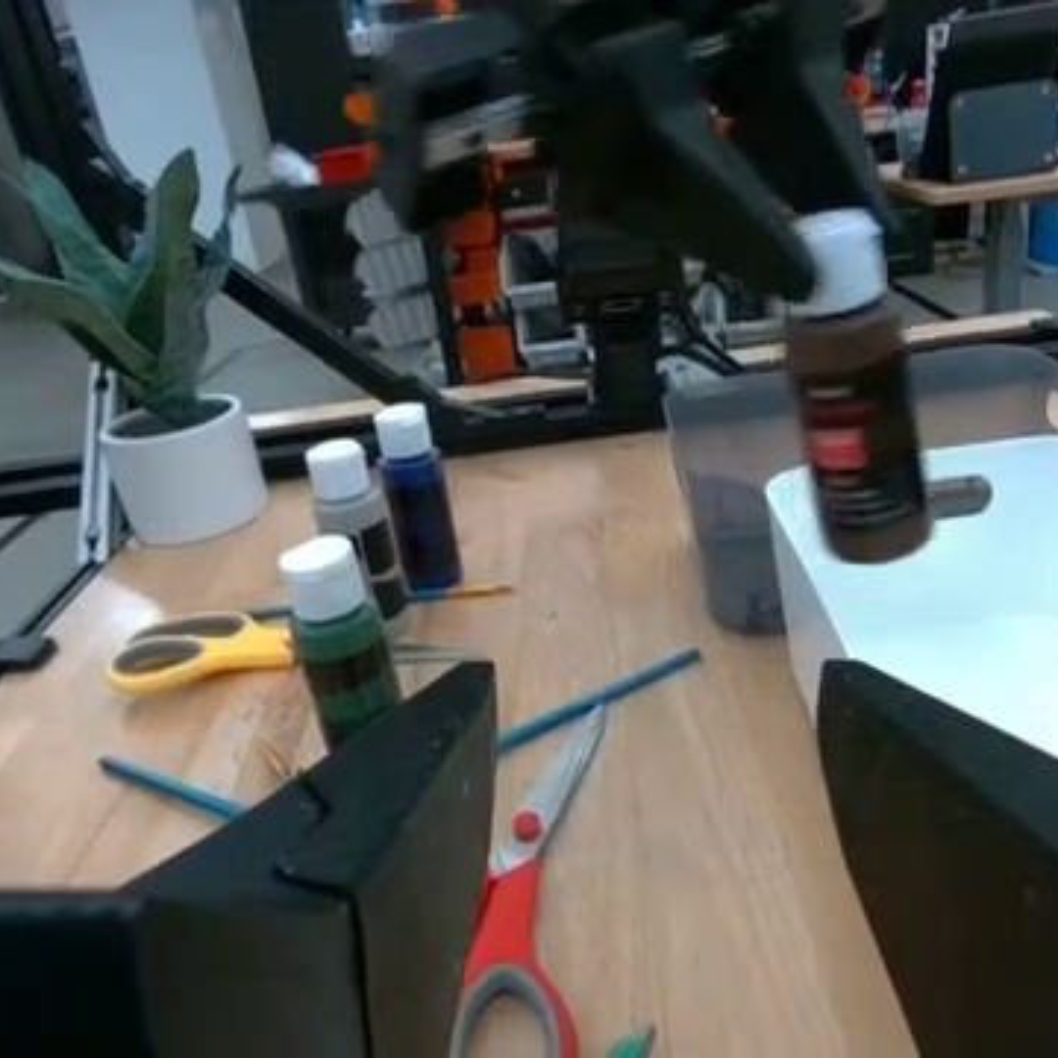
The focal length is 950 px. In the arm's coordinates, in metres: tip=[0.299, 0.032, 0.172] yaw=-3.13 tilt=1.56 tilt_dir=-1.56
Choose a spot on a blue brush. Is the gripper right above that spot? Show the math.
Blue brush: pixel (542, 721)
Going straight down, the gripper lands: below the picture
Offset right in the picture ≈ -0.040 m
Offset up in the picture ≈ 0.241 m
Picture right, in the arm's axes = (cos(yaw), sin(yaw)) = (cos(-3.13), sin(-3.13)) = (-1.000, -0.012)
Picture up, in the arm's axes = (-sin(yaw), cos(yaw)) = (0.012, -1.000)
Move = offset right · picture right + offset up · picture up = -0.040 · (-1.000, -0.012) + 0.241 · (0.012, -1.000) = (0.043, -0.241) m
New position = tip + move = (0.299, 0.032) + (0.043, -0.241) = (0.342, -0.209) m
Length of the move = √(0.043² + (-0.241)²) = 0.245 m
Lined up (within 0.02 m)? 0.245 ≥ 0.02, so no
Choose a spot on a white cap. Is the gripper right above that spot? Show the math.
White cap: pixel (841, 236)
Going straight down, the gripper lands: below the picture
Offset right in the picture ≈ 0.071 m
Offset up in the picture ≈ 0.163 m
Picture right, in the arm's axes = (cos(yaw), sin(yaw)) = (cos(-3.13), sin(-3.13)) = (-1.000, -0.012)
Picture up, in the arm's axes = (-sin(yaw), cos(yaw)) = (0.012, -1.000)
Move = offset right · picture right + offset up · picture up = 0.071 · (-1.000, -0.012) + 0.163 · (0.012, -1.000) = (-0.069, -0.164) m
New position = tip + move = (0.299, 0.032) + (-0.069, -0.164) = (0.230, -0.132) m
Length of the move = √((-0.069)² + (-0.164)²) = 0.178 m
Lined up (within 0.02 m)? 0.178 ≥ 0.02, so no
